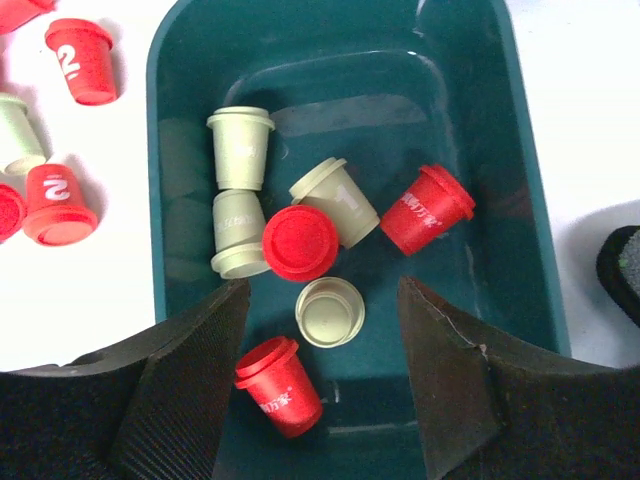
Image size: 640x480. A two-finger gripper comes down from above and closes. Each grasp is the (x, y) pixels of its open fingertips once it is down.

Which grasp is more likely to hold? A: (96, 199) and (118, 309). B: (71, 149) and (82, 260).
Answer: B

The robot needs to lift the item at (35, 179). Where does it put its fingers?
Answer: [[51, 157], [74, 260]]

